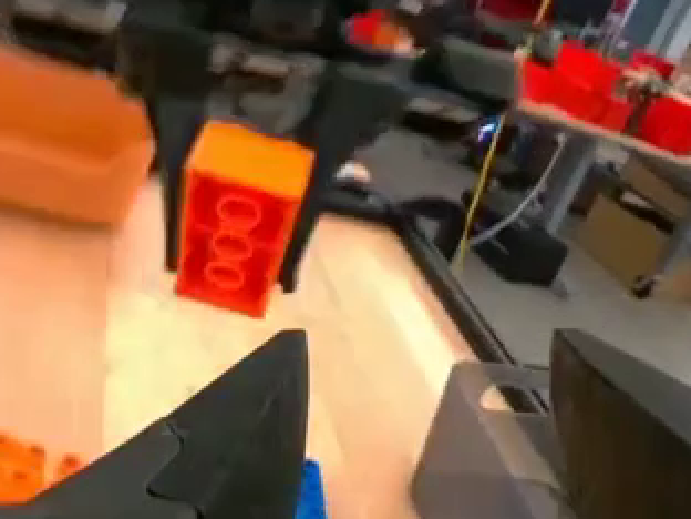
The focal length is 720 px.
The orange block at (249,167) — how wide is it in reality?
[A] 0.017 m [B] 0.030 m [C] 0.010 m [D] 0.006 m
[B] 0.030 m
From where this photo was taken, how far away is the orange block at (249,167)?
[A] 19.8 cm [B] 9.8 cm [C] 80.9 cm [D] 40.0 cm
[A] 19.8 cm
